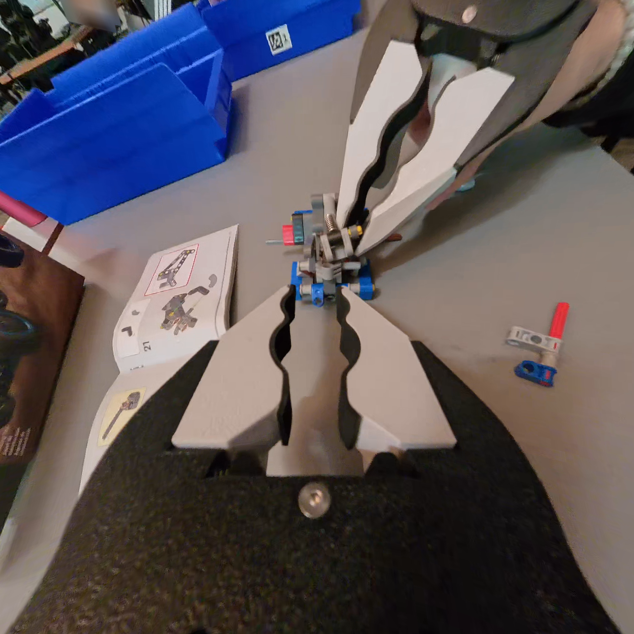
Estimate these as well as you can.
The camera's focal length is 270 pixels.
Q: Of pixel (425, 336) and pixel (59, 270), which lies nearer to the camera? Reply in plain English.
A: Pixel (425, 336) is closer.
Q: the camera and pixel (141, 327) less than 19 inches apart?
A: Yes
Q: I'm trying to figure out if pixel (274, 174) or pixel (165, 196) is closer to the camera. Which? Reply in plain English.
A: It looks like pixel (274, 174) is nearer.
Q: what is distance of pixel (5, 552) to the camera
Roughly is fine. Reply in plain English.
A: About 7 inches.
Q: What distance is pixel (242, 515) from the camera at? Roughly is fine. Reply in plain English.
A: I'd estimate 2 inches.
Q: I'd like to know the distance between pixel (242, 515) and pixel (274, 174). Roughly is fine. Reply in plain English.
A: About 12 inches, straight-line.
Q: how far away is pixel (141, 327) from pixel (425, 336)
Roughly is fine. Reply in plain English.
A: Straight line: 8 inches.
